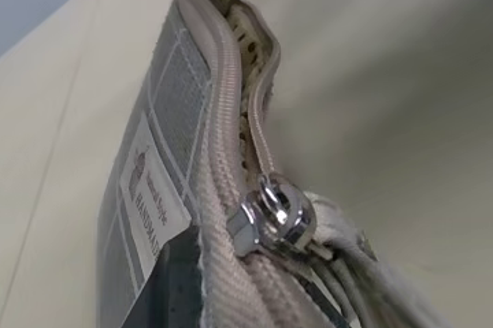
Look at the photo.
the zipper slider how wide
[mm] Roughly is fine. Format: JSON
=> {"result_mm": 11}
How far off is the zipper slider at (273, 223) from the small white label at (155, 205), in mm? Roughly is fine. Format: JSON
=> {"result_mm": 68}
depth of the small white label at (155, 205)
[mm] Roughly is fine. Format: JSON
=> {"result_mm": 135}
